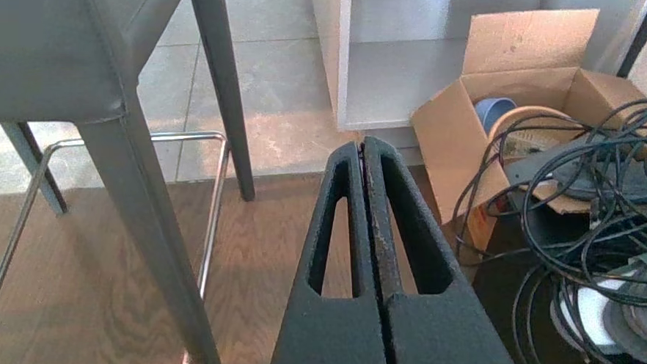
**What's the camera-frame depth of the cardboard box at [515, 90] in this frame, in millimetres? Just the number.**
916

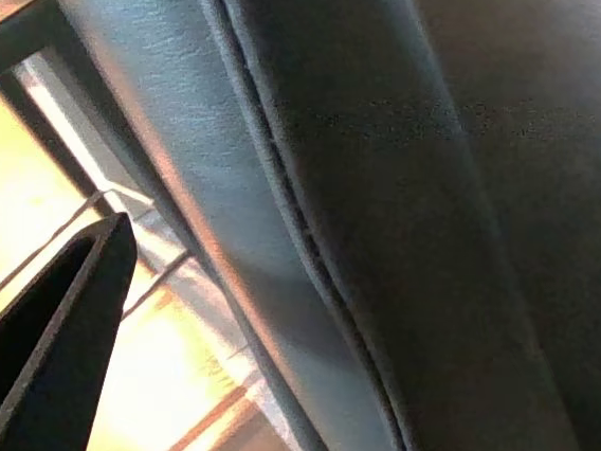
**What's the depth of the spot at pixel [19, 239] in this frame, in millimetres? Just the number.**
1594

